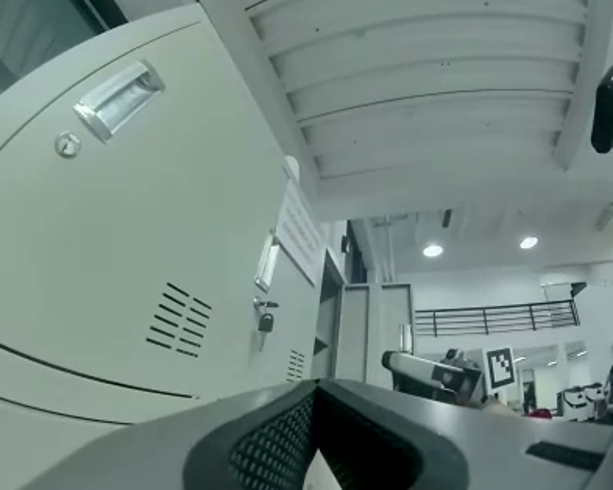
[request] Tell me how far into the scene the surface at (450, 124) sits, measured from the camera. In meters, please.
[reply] 1.333 meters
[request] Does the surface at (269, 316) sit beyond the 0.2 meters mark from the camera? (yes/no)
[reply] Yes
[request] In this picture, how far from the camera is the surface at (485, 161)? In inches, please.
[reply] 55.7 inches
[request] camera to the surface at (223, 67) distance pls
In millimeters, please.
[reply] 315 millimeters
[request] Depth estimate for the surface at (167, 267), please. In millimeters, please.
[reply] 211 millimeters
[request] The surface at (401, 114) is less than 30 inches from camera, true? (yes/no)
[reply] No
